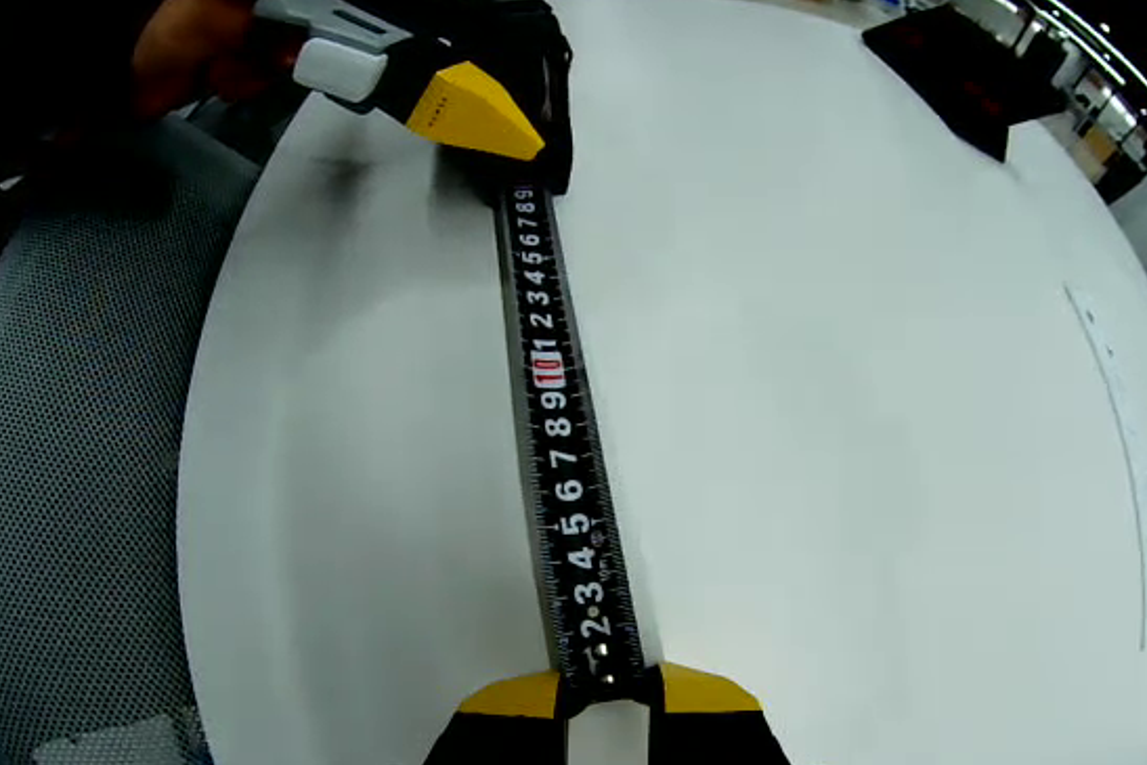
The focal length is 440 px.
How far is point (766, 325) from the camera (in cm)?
15.8
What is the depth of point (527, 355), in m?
0.133
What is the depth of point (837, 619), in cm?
13.1
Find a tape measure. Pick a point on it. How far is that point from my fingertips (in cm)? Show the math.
Where the fingertips would meet: at (622, 650), depth ≈ 12.5 cm
Tape measure: at (573, 527), depth ≈ 11.7 cm
Ahead = object depth − fingertip depth = 11.7 − 12.5 = -0.8 cm
Right of the fingertips ≈ -1.4 cm
Down from the fingertips ≈ -4.1 cm
Total distance = √(ahead² + right² + down²) = √((-0.8)² + (-1.4)² + (-4.1)²) = 4.4 cm
